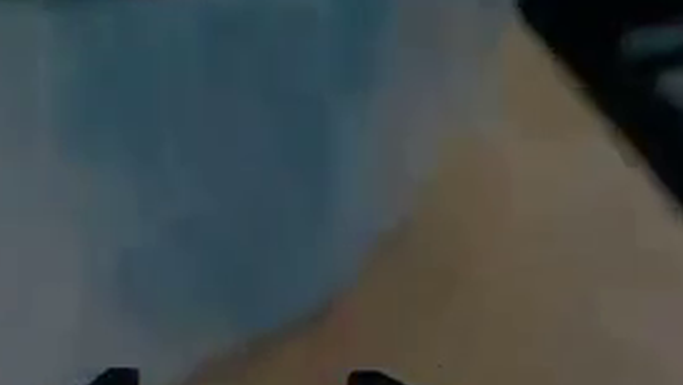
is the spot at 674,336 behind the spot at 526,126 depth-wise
No.

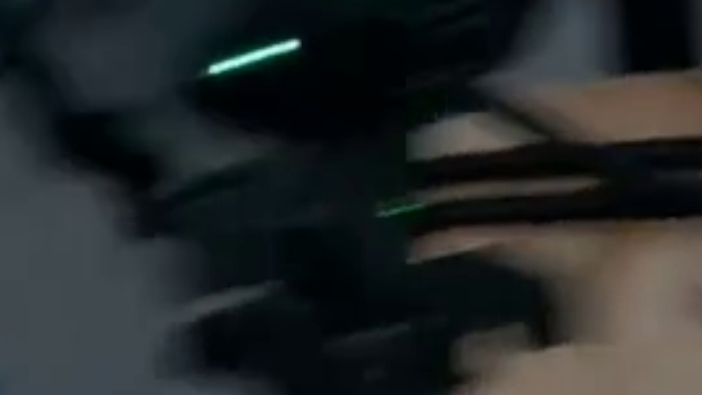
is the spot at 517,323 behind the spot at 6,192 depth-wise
No.

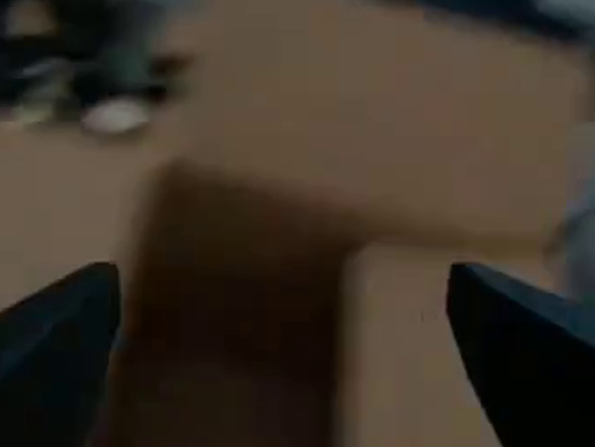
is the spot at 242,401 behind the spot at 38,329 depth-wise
Yes.

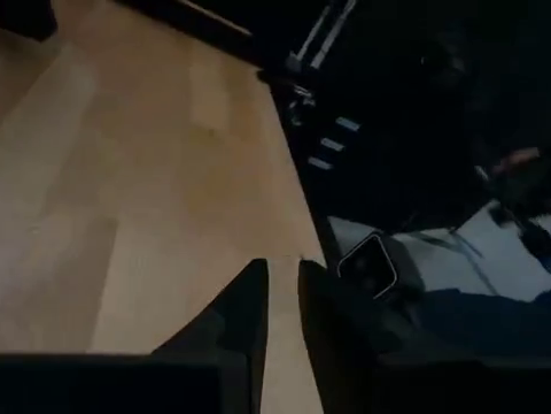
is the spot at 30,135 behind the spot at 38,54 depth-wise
No.

